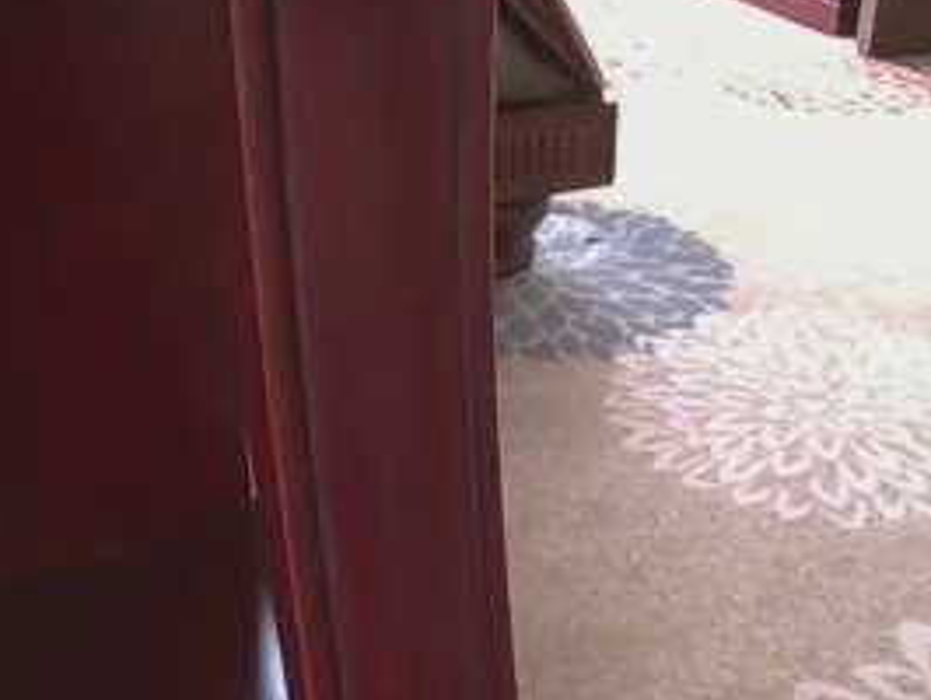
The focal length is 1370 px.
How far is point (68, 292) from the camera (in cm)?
70.6
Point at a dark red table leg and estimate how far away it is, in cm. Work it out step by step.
Position in the image: (362, 295)
Opposite edges: (255, 277), (493, 272)
Size in the image = sqrt((493 - 255)^2 + (277 - 272)^2) = 238 px
Real size ≈ 6.2 cm
Distance = focal length * real size / size in the image = 1370 * 6.2 / 238 = 35.7 cm
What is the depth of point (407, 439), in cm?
37.7
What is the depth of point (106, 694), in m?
0.701
